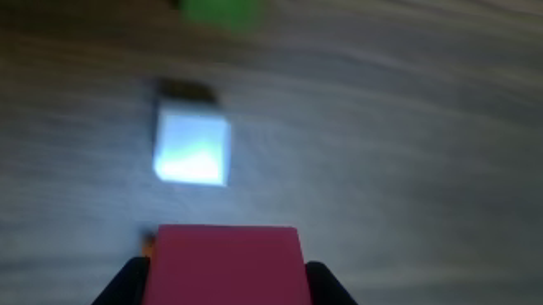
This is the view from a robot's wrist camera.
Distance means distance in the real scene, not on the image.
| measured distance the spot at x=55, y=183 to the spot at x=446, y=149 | 174 millimeters |
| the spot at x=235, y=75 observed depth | 223 millimeters |
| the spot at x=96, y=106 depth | 214 millimeters |
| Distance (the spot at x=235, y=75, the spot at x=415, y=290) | 136 millimeters |
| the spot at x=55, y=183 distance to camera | 219 millimeters |
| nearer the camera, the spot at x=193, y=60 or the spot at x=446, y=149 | the spot at x=193, y=60 |
